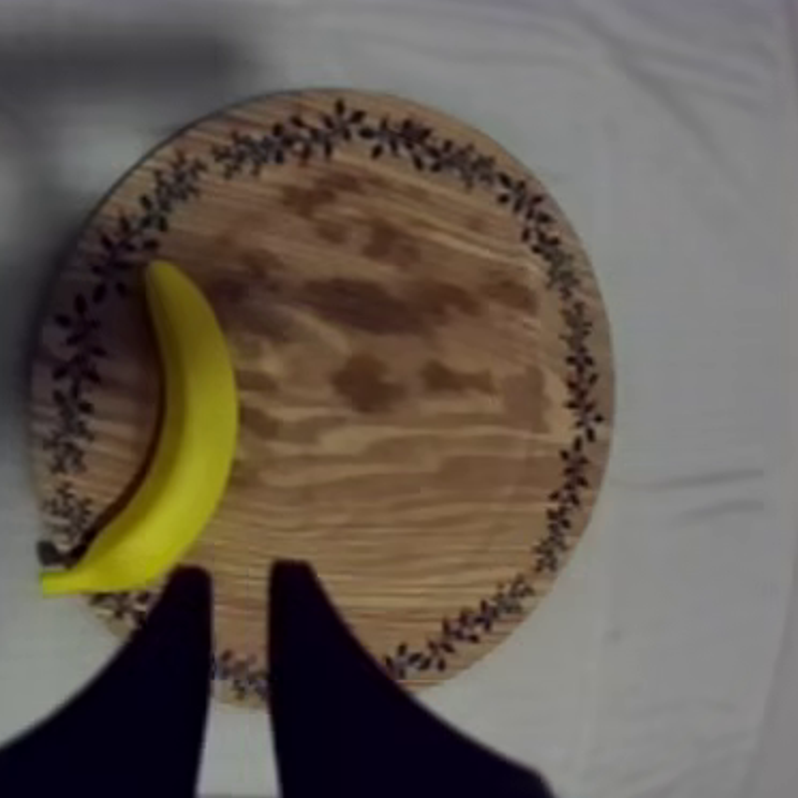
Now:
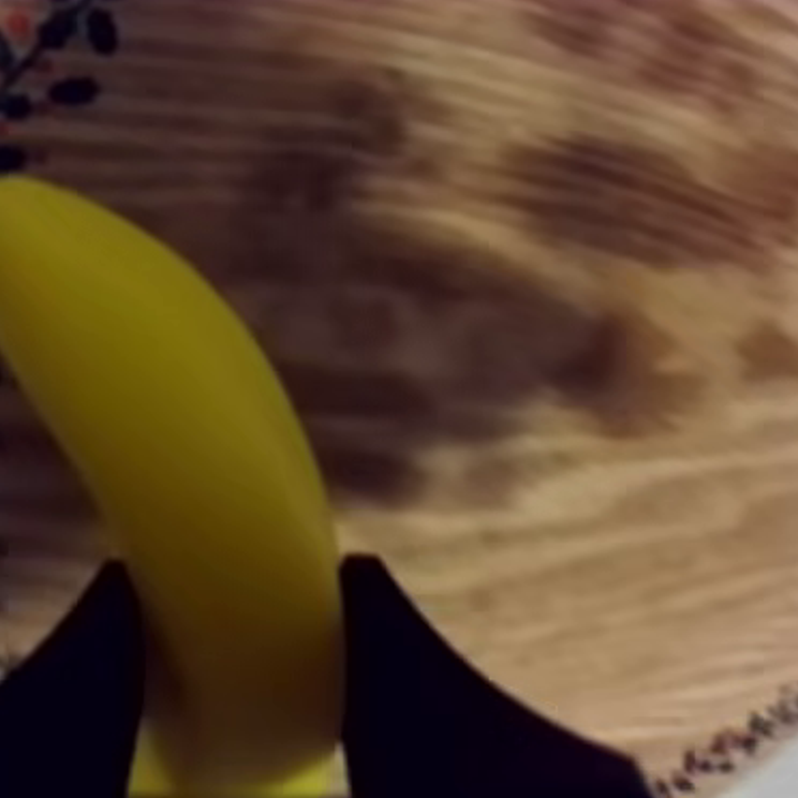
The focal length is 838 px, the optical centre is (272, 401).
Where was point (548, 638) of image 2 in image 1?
[343, 524]
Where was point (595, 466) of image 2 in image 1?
[355, 426]
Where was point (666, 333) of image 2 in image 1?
[382, 363]
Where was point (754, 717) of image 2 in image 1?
[483, 602]
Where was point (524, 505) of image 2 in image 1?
[322, 443]
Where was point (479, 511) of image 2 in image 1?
[301, 443]
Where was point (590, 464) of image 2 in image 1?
[352, 424]
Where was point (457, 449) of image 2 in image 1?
[290, 410]
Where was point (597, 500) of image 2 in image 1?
[358, 445]
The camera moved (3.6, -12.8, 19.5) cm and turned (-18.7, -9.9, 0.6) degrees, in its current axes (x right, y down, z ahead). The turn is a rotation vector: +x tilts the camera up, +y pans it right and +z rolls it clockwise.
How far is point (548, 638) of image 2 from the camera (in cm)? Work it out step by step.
In image 1: (343, 524)
Lens distortion: too large to triangulate
Estimated depth ≈ 19.0 cm
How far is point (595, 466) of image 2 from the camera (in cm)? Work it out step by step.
In image 1: (355, 426)
Lens distortion: too large to triangulate
Estimated depth ≈ 17.0 cm
